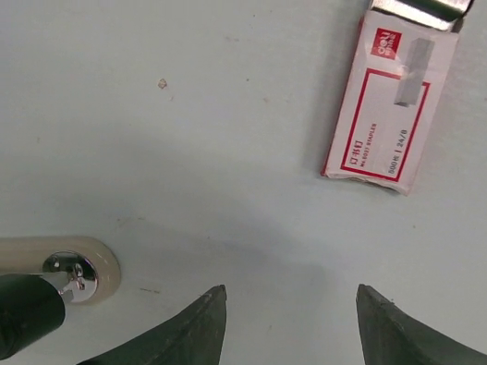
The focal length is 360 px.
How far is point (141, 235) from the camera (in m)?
0.179
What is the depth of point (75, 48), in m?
0.152
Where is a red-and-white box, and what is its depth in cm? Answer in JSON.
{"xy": [404, 57], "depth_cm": 13.8}
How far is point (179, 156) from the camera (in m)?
0.166
